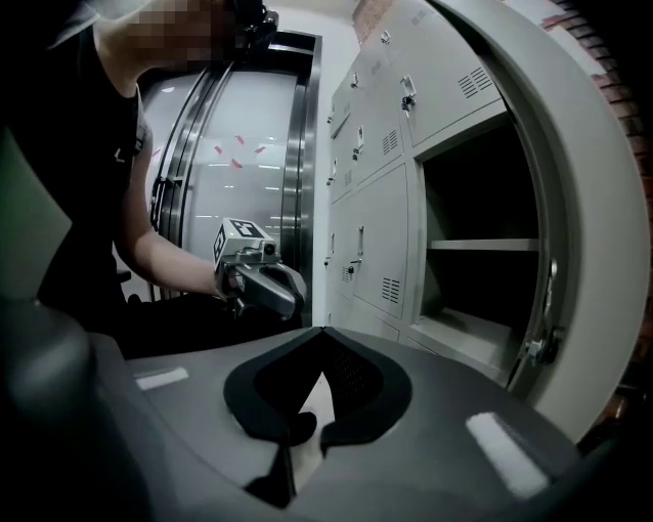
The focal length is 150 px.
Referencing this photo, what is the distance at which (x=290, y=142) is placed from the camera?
94.6 centimetres

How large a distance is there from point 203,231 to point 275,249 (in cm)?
93.6

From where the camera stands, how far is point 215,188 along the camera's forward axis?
2.765 ft

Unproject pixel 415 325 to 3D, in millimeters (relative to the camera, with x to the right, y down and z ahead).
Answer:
(214, 158, 330)

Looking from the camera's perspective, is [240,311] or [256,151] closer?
[240,311]

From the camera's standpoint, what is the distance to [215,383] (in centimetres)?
3.8

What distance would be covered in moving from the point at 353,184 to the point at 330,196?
26.5 cm

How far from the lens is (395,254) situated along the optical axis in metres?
0.397

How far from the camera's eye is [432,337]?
274mm

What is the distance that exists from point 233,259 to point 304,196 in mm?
817

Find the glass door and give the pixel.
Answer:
(244, 184)

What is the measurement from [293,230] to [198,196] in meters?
0.704

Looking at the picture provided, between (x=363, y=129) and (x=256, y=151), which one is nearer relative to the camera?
(x=363, y=129)

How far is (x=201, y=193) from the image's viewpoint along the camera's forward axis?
0.817 m

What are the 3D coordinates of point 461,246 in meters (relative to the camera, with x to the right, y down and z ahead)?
(0.271, -0.029, 0.252)

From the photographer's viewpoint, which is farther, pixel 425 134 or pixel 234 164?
pixel 234 164

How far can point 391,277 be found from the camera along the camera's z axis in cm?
40.7

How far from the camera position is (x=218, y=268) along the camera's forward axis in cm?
20.3
